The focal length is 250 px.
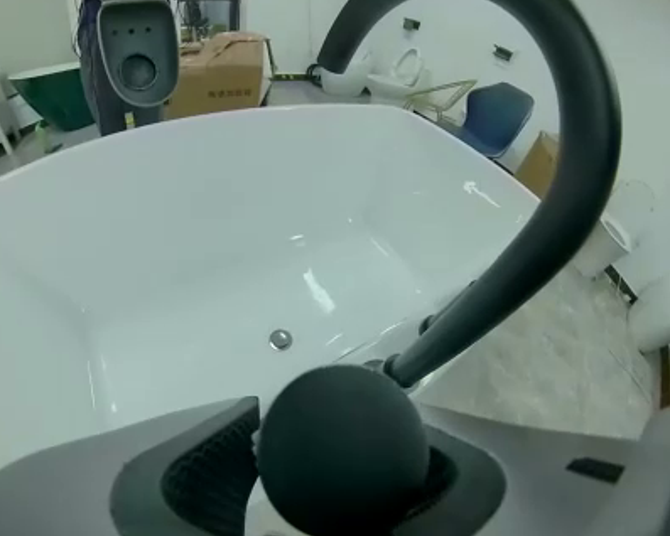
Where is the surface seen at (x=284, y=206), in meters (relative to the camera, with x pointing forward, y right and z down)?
(0.825, -0.168, -0.208)

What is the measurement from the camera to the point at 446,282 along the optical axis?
2.859 ft

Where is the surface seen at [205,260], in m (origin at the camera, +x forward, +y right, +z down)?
(0.734, -0.408, -0.026)

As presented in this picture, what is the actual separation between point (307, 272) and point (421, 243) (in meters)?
0.431

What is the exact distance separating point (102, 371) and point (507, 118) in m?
2.174

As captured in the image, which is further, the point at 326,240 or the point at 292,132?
the point at 326,240

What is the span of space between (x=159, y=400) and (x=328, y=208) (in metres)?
0.834

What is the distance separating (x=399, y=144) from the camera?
920 millimetres

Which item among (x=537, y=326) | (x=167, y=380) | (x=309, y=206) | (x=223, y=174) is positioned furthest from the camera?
(x=537, y=326)

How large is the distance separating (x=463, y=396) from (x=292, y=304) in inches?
26.92

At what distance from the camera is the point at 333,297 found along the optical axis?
2.738 ft

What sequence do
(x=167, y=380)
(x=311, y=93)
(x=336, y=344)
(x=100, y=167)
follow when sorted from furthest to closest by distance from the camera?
(x=311, y=93), (x=336, y=344), (x=167, y=380), (x=100, y=167)

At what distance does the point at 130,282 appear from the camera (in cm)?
60.8

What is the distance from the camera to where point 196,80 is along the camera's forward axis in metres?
1.470

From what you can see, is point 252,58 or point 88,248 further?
point 252,58

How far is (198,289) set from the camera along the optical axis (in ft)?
2.393

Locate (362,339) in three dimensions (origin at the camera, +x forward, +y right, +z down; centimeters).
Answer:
(76.1, 8.5, 22.0)

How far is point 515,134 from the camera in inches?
49.35

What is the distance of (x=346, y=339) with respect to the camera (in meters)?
0.751

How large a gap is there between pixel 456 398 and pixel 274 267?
78.9 cm

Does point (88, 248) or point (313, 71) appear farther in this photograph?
point (313, 71)

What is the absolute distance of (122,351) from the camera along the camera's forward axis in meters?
0.544

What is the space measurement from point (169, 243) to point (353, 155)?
69.0 centimetres
